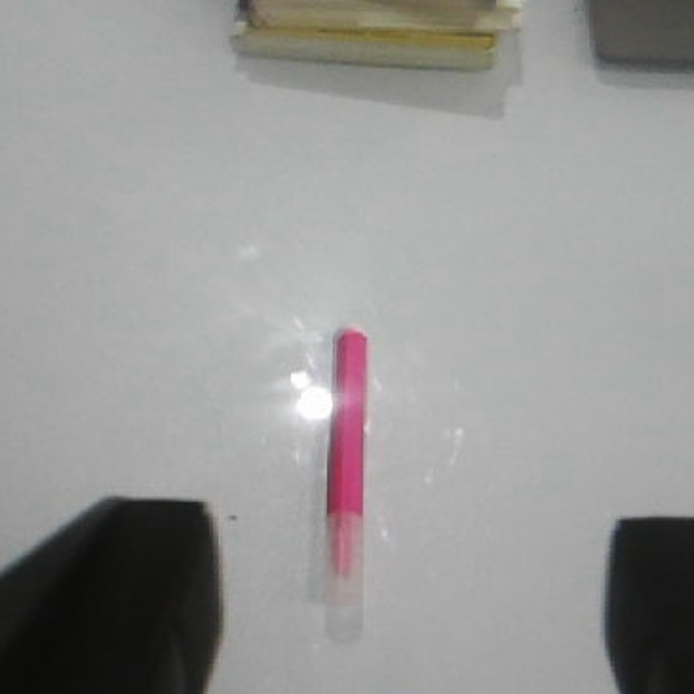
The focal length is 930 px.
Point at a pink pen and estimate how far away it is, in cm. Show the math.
Location: (347, 462)
Endpoints: (343, 639), (349, 330)
Apparent size = √((349 − 343)² + (639 − 330)²) = 309 px
Actual size ≈ 14.0 cm
Depth = focal length × actual size / apparent size = 930 × 14.0 / 309 = 42.1 cm
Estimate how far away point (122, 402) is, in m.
0.422
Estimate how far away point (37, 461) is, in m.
0.404
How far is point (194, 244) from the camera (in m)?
0.474
